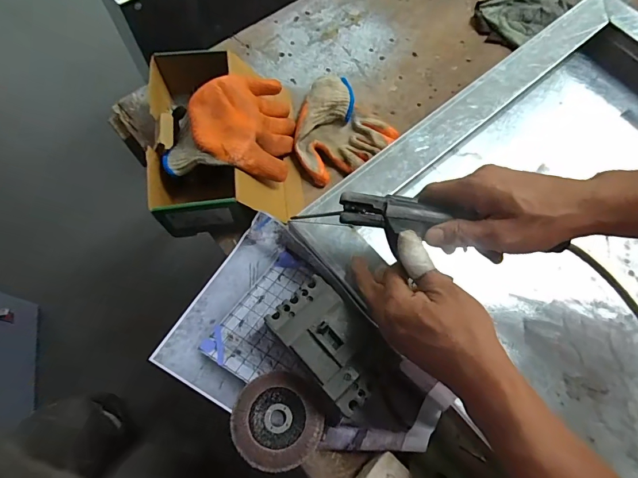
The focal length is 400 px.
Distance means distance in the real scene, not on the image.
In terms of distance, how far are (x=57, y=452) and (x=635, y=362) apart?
1.02m

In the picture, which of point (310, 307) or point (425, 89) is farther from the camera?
point (425, 89)

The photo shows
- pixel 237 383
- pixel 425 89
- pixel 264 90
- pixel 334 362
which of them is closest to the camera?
pixel 334 362

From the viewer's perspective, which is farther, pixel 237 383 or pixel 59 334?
pixel 59 334

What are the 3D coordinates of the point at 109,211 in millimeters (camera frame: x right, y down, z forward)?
(-696, -91, 1320)

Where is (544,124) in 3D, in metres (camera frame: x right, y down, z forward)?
(0.338, -0.172, 0.594)

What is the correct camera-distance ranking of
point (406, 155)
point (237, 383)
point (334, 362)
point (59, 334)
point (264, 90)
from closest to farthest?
1. point (334, 362)
2. point (237, 383)
3. point (406, 155)
4. point (264, 90)
5. point (59, 334)

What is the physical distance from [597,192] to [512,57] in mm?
325

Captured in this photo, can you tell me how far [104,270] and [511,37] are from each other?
122.9 cm

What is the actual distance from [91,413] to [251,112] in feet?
2.73

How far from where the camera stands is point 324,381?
1.247 ft

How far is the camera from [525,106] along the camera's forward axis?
1.945 feet

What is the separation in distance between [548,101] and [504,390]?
484mm

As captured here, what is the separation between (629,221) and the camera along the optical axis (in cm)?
29.7

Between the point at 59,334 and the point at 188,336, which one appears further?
the point at 59,334

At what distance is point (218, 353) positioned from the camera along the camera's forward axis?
436 mm

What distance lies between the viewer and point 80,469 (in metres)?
0.83

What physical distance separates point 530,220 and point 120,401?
1100 millimetres

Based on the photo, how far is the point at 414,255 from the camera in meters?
0.34

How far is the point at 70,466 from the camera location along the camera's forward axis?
81.6 cm

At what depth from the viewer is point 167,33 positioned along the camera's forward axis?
0.86 metres

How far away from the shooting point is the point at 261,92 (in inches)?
20.91

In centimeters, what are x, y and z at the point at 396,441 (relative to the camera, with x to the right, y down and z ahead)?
(7.6, 20.0, 39.3)
